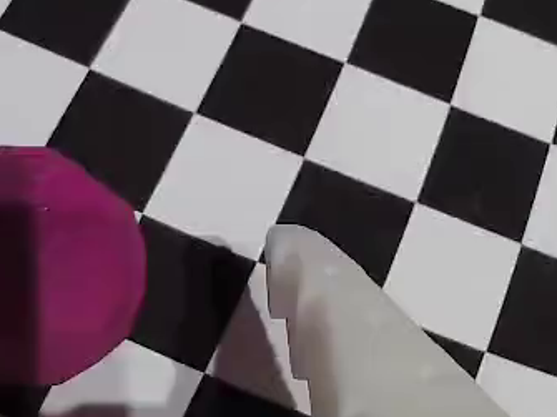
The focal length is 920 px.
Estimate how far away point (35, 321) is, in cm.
11.2
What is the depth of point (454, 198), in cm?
14.7
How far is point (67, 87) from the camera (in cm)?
15.8
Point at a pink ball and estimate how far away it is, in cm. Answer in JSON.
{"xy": [27, 271], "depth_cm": 11.2}
